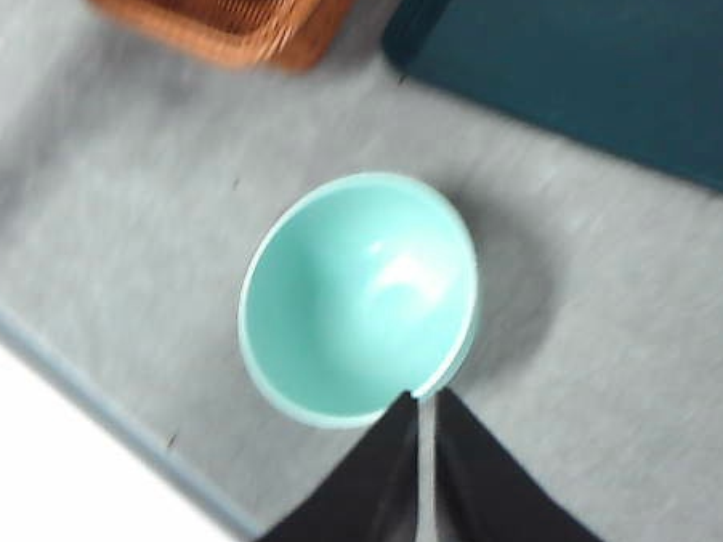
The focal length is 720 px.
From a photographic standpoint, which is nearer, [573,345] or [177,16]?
[573,345]

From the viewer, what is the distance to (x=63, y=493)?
0.441 meters

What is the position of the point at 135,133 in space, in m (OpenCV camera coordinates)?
(-0.156, -0.095, 0.514)

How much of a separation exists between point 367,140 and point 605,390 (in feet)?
0.653

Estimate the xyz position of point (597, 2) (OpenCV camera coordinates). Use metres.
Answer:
(0.130, -0.148, 0.385)

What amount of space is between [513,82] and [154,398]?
27.3 cm

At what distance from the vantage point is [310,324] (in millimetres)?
382

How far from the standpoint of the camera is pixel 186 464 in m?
0.411

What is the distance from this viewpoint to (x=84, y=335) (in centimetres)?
47.3

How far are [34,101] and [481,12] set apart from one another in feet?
1.165

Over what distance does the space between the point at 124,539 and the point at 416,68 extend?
0.311 metres

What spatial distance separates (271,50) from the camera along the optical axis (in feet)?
1.317

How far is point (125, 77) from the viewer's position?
53.8cm

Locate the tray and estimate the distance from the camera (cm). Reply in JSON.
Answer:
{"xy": [650, 24], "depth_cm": 36.7}

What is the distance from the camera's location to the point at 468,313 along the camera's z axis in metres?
0.322

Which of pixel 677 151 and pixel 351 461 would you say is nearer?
pixel 351 461

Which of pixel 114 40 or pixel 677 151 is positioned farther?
pixel 114 40

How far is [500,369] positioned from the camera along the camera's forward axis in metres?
0.350

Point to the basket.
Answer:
(244, 24)

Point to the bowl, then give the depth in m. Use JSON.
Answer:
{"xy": [356, 299], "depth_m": 0.393}
